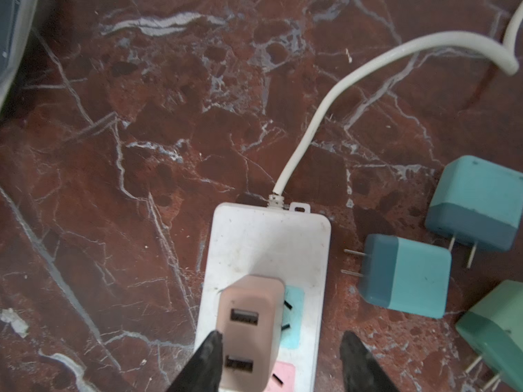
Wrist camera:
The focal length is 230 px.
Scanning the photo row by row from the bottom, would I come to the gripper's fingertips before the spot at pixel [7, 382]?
no
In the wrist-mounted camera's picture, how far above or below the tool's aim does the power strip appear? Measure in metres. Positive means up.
0.002
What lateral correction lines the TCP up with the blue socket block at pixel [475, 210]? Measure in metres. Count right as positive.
0.117
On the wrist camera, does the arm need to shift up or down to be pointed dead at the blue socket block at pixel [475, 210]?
up
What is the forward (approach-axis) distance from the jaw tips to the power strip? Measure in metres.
0.064
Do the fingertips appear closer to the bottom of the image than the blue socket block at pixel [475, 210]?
yes
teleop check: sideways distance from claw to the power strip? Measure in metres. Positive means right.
-0.009
